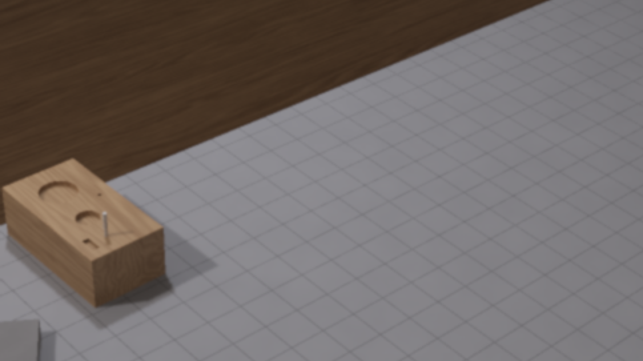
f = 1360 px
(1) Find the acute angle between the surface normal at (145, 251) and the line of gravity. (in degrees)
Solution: approx. 90 degrees
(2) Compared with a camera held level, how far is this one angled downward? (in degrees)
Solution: approx. 35 degrees
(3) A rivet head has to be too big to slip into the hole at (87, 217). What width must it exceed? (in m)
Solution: approx. 0.025 meters
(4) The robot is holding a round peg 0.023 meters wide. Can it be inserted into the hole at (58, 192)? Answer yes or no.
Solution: yes
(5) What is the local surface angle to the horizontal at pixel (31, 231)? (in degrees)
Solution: approx. 90 degrees
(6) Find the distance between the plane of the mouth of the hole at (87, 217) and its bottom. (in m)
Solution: approx. 0.006 meters
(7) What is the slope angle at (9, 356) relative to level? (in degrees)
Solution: approx. 2 degrees
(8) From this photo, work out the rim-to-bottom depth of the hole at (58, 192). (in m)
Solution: approx. 0.006 meters
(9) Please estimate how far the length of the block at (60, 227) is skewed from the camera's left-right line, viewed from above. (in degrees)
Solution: approx. 48 degrees
